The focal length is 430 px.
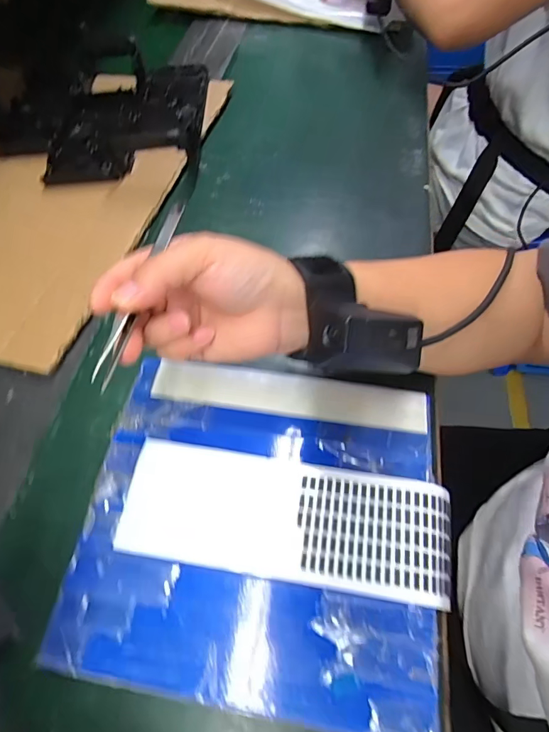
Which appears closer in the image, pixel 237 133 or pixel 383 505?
pixel 383 505

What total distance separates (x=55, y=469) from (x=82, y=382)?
0.066 m

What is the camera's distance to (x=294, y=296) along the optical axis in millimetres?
236

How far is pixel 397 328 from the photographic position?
0.222 meters

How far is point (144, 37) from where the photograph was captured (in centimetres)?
68.9

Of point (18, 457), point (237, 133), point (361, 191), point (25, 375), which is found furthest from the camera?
point (237, 133)

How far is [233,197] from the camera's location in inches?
17.23

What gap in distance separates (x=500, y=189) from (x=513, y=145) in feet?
0.216

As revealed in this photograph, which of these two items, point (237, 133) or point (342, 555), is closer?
point (342, 555)

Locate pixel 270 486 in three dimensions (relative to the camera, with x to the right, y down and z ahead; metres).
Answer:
(-0.003, 0.075, 0.267)

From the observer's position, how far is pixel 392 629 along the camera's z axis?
23.1cm

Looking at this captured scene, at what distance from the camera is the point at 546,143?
0.633m

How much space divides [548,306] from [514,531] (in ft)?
0.604

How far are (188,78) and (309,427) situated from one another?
499mm

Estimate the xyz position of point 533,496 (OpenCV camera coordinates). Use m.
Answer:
(0.216, 0.108, 0.358)

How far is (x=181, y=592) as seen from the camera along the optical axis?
0.241 metres

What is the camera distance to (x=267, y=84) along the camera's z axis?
0.582m

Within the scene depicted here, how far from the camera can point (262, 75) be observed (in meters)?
0.597

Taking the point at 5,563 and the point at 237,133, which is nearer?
the point at 5,563

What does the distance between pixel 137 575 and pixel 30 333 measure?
20.6 cm

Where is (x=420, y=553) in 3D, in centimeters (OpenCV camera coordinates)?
(8.4, 10.8, 24.6)

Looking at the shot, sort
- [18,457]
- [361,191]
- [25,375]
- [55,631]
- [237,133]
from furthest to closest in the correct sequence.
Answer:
1. [237,133]
2. [361,191]
3. [25,375]
4. [18,457]
5. [55,631]

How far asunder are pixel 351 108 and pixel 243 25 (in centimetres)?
28.5
